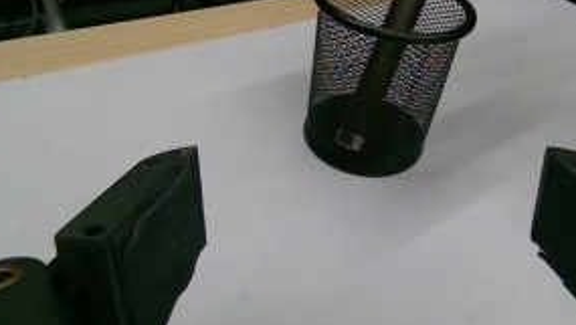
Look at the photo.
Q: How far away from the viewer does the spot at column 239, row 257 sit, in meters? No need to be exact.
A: I'd say 0.23 meters.
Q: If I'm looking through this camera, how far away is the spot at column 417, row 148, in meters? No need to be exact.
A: 0.28 meters or so.
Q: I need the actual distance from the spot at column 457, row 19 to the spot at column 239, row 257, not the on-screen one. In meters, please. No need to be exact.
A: Just about 0.18 meters.
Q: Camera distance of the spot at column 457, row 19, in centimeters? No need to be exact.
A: It's roughly 25 centimeters from the lens.
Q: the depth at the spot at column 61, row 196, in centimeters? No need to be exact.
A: Looks like 25 centimeters.
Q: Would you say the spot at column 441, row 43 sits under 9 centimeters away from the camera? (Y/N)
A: N
